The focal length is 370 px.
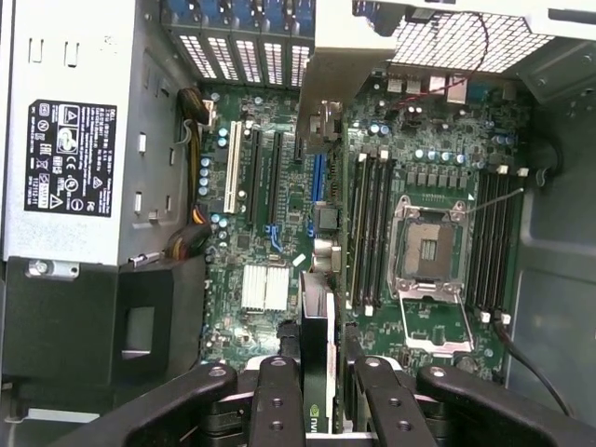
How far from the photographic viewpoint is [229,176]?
1.127 feet

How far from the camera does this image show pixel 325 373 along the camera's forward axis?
0.393 ft

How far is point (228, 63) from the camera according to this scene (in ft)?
0.991

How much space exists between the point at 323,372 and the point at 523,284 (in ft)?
1.041

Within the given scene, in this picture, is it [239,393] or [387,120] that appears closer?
[239,393]

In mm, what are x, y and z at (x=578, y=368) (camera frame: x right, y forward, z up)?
(219, 281, -109)

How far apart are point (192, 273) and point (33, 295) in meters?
0.107

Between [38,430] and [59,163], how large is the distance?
171mm

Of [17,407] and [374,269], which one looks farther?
[374,269]

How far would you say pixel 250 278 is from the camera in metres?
0.356

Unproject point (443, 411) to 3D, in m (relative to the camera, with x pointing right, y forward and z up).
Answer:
(0.039, 0.097, -0.049)

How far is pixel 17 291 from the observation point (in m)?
0.211

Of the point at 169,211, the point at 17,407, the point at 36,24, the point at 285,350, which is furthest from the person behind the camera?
the point at 169,211

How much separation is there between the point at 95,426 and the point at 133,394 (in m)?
0.182

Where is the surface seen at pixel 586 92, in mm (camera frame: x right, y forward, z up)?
(220, 276, 103)

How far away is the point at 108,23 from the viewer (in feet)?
0.681

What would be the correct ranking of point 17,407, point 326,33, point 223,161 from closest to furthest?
point 326,33, point 17,407, point 223,161

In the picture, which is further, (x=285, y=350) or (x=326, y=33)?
(x=285, y=350)

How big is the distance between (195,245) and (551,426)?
0.266 m

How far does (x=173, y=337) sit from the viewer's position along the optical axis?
25.7 cm

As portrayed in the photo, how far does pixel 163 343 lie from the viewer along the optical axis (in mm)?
243

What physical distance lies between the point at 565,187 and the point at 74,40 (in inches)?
15.00

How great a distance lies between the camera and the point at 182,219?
0.341 meters
